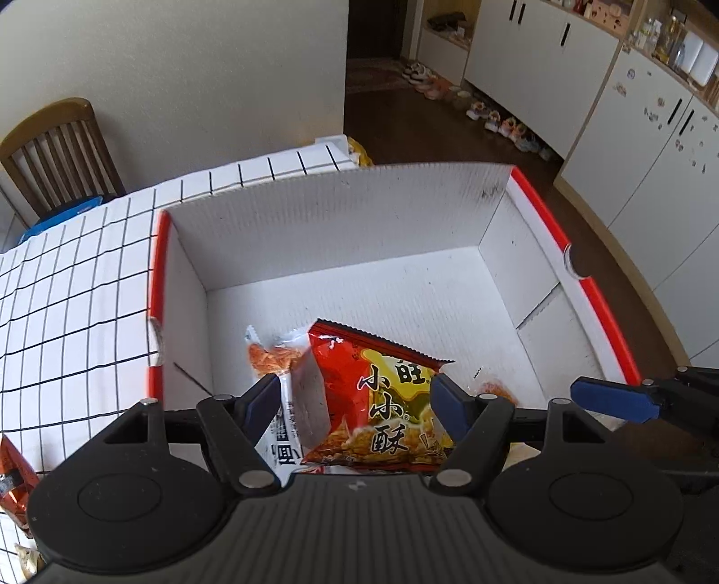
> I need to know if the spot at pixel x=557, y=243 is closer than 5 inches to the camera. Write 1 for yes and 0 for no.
0
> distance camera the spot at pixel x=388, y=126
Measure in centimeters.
Approx. 170.4 centimeters
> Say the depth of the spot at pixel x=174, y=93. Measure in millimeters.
Approx. 731 millimeters
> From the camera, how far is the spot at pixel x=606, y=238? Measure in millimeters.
Approx. 1306 millimeters
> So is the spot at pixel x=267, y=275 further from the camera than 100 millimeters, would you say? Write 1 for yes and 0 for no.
1
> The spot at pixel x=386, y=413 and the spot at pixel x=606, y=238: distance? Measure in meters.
Approx. 1.710 meters
